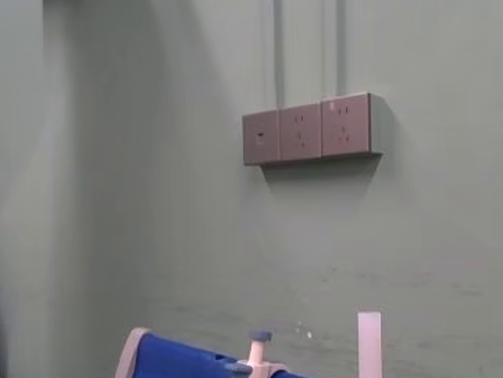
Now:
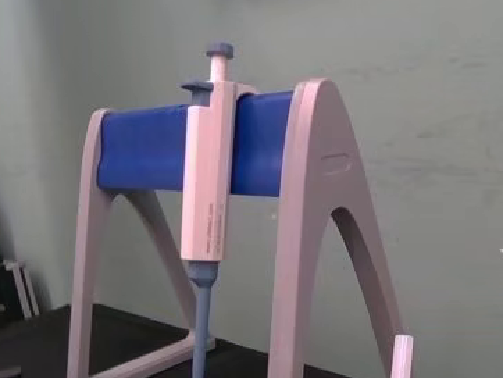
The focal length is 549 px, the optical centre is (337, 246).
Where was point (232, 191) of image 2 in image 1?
out of view
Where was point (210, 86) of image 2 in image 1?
[249, 370]
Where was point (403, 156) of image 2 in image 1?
[402, 359]
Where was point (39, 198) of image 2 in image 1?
[44, 325]
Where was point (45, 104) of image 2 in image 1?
[67, 242]
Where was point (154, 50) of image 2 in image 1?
[181, 218]
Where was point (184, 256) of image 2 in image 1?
out of view
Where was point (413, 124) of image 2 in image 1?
[413, 333]
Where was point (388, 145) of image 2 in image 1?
[389, 347]
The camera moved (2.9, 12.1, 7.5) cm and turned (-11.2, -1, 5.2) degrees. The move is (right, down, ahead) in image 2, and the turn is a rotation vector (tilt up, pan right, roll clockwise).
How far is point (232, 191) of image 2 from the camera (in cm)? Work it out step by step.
In image 1: out of view, so can't triangulate
Depth by eye ≈ 37.7 cm
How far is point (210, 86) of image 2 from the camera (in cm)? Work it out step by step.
In image 1: (249, 370)
Lens distortion: small
With the camera's turn undone = (249, 370) rotated by (11.2, 1, -5.2) degrees = (267, 267)
Parallax in y = 267 - 86 = 181 px
Pixels from centre = 267 - 246 = 21 px
Depth = (focal length · move down - pixels from centre · move ahead) / parallax = (549 · 12.1 - 21 · 7.5) / 181 = (6642.9 - 157.5) / 181 = 6485.4 / 181 = 35.8 cm
